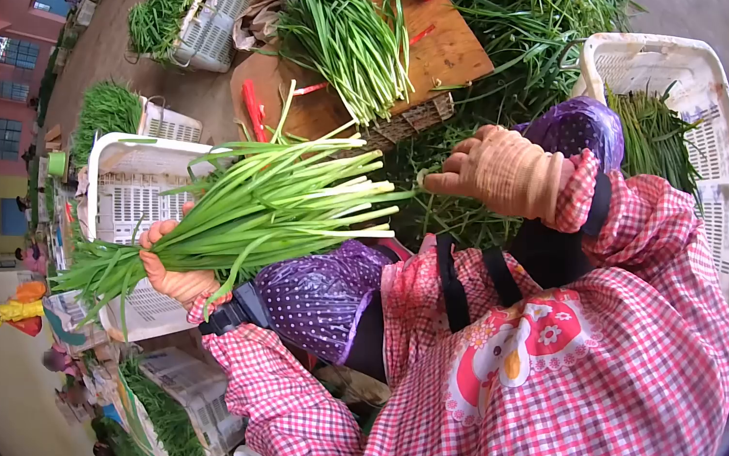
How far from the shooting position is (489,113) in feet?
2.229

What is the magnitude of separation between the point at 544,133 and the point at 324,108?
0.445m

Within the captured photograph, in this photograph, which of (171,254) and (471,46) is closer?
(171,254)

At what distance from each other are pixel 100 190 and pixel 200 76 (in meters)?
0.811

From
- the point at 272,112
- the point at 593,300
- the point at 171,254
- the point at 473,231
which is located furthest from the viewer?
the point at 473,231

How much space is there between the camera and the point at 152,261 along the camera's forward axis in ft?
0.947

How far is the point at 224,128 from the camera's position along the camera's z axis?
111.2 centimetres

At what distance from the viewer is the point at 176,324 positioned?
60.1 centimetres

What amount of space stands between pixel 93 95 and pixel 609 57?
170.4 cm

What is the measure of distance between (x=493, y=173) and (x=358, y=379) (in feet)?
2.446

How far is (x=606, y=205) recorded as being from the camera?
207 millimetres

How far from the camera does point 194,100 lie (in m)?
1.168

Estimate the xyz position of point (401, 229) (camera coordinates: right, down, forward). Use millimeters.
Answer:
(105, 4, 836)

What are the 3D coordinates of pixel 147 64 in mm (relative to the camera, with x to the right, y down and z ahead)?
(-1480, -1050, 1365)

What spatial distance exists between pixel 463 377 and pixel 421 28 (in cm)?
61.4

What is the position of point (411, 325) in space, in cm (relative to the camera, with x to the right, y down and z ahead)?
(7.2, 15.2, 44.1)

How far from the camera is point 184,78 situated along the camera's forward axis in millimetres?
1198

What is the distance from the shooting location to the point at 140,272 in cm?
30.6

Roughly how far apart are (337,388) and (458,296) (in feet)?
2.058

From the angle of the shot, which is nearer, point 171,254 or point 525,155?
point 525,155

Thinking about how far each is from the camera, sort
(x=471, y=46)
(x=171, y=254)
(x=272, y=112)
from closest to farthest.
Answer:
(x=171, y=254) < (x=471, y=46) < (x=272, y=112)

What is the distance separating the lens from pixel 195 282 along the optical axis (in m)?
0.335

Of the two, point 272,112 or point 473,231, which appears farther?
point 473,231
